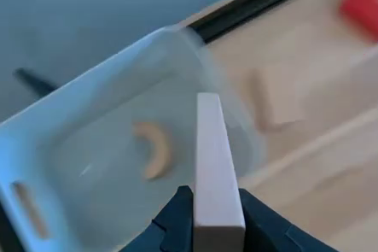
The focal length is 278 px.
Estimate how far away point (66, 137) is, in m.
0.298
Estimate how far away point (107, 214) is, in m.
0.290
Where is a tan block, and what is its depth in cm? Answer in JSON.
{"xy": [217, 191], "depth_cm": 9.0}
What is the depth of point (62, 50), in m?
1.181
